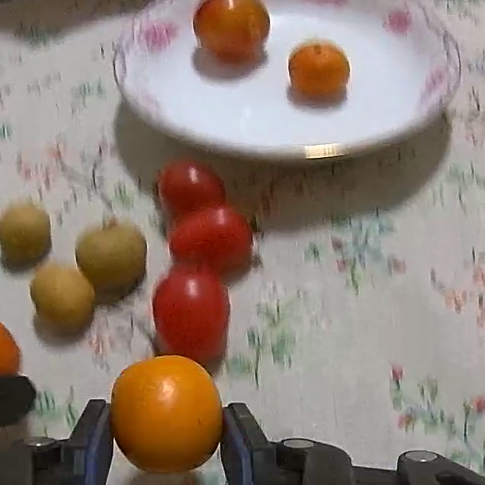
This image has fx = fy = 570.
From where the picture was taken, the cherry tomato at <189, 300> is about 0.205 m away.
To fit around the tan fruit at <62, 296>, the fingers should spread 0.031 m.
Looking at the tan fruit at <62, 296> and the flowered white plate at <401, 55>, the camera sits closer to the tan fruit.
